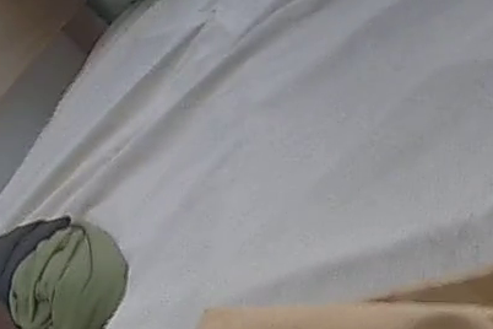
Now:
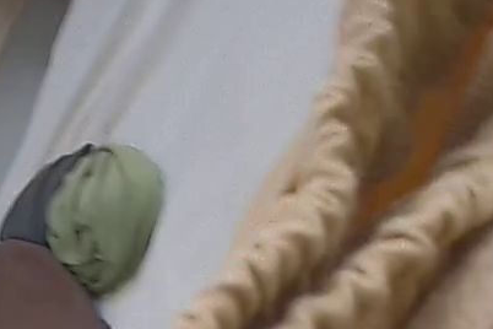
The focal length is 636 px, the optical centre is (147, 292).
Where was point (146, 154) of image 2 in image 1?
[117, 243]
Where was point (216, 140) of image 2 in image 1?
[182, 254]
